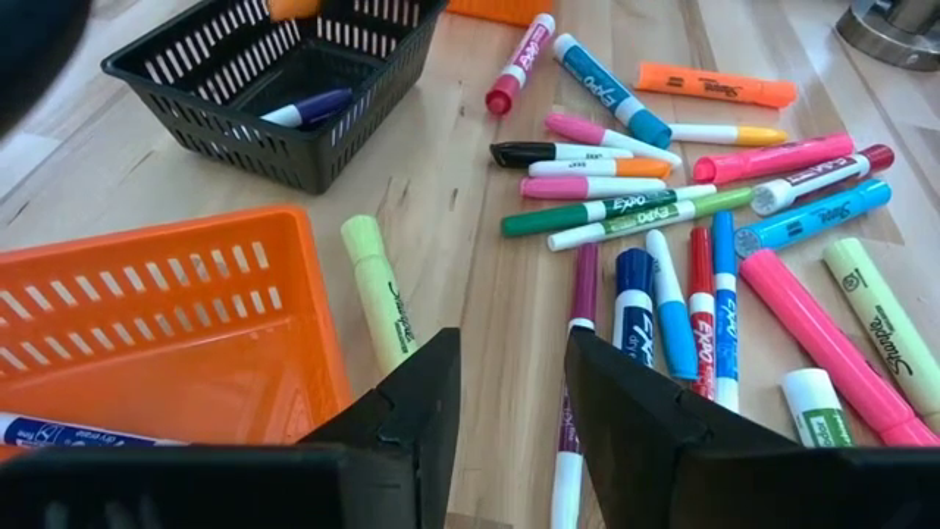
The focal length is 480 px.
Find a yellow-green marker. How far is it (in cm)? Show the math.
Pixel: (379, 294)
Endpoints: (360, 298), (397, 286)
Apparent size = sqrt((397 - 360)**2 + (298 - 286)**2) = 39 px
Physical size ~ 1.6 cm
Distance from the camera = focal length * physical size / apparent size = 480 * 1.6 / 39 = 19.7 cm
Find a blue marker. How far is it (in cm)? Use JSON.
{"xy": [648, 127], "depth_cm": 30.0}
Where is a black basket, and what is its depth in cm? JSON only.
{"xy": [223, 65], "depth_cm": 27.1}
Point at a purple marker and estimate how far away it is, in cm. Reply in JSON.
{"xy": [312, 109], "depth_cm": 27.1}
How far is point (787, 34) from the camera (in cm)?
43.1
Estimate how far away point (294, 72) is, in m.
0.309
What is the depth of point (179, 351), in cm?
19.1
